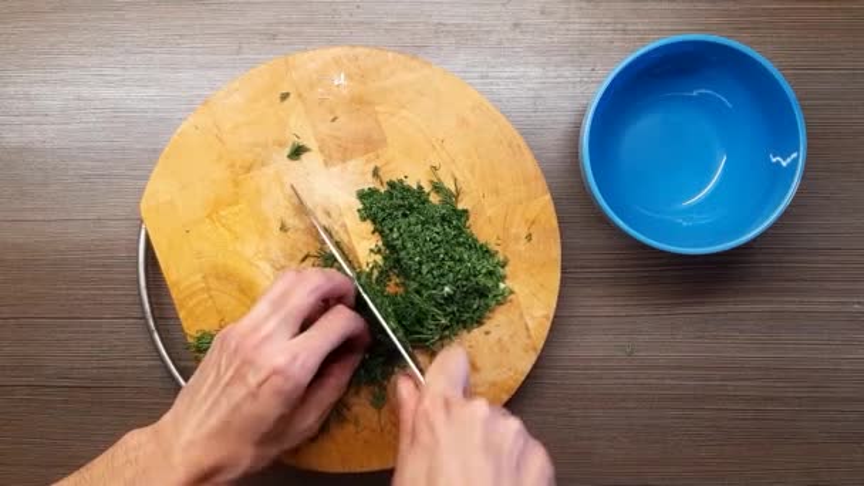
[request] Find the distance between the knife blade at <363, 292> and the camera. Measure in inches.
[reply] approximately 23.2 in
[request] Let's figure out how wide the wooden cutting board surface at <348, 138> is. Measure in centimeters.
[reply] approximately 28.3 cm
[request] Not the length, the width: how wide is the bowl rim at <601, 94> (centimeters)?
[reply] approximately 15.3 cm
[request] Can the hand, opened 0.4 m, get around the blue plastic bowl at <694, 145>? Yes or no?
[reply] yes
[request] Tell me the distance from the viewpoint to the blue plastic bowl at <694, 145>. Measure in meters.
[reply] approximately 0.660 m
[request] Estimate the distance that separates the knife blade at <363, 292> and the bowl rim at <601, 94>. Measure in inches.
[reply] approximately 8.2 in
